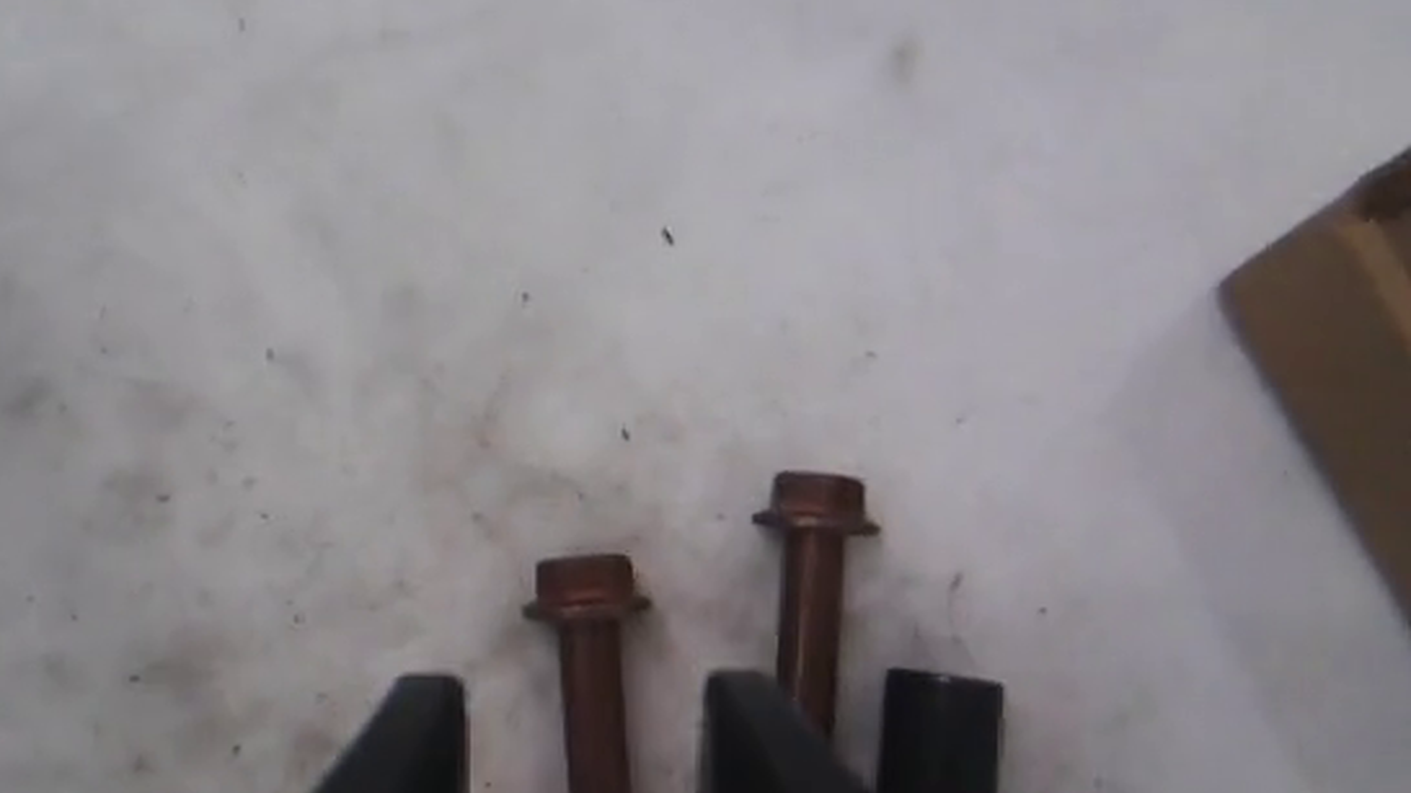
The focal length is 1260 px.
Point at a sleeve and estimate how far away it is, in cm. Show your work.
Pixel: (944, 755)
Edge pixels: (876, 776), (995, 784)
Size in pixels = √((995 − 876)² + (784 − 776)²) = 119 px
Real size ≈ 1.7 cm
Distance = focal length × real size / size in pixels = 1260 × 1.7 / 119 = 18.0 cm
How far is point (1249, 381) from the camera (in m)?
0.216
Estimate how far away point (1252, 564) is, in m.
0.210
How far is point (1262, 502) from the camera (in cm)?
21.2
